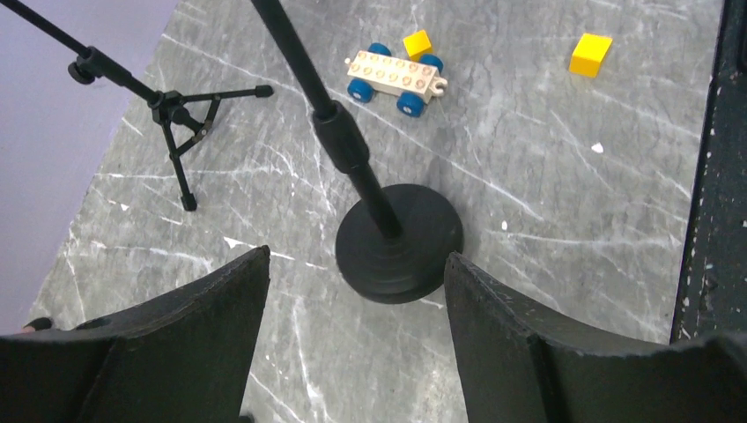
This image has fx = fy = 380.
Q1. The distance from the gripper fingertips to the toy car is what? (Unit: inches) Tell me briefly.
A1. The toy car is located 11.5 inches from the end effector's fingertips.

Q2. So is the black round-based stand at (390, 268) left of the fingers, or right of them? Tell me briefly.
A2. From the hand's current position, the black round-based stand at (390, 268) is to the right.

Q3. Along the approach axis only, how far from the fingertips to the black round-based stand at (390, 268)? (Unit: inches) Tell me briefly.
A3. The axial distance from the jaws to the black round-based stand at (390, 268) is 3.4 inches.

